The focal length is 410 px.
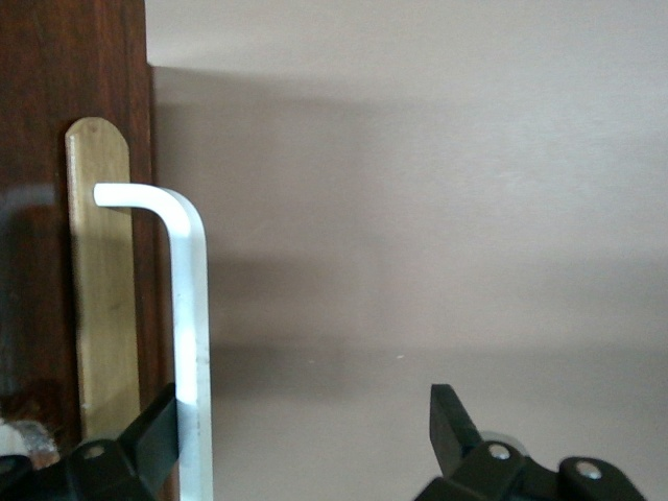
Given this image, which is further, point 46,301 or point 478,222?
point 478,222

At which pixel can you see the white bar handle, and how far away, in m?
[190,314], 0.127 m

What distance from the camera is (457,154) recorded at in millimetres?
266

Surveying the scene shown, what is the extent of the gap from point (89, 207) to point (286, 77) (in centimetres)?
17.6

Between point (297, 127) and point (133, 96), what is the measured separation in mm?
123

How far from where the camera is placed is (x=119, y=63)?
16.2 centimetres

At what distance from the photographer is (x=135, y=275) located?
0.171 m

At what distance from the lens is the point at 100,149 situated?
145 millimetres

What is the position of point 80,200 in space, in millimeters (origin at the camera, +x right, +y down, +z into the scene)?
(-88, -19, 138)

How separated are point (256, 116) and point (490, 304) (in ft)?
0.670

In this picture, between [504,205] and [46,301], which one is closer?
[46,301]

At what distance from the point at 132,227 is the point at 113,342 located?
0.045 metres

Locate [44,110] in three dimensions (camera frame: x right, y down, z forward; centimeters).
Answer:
(-9.6, -4.7, 13.1)

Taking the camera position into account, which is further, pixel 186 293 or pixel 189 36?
pixel 189 36

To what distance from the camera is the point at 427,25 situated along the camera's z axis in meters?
0.261

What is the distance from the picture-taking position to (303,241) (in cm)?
28.1

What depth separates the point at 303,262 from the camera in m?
0.283

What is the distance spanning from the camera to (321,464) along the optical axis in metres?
0.295
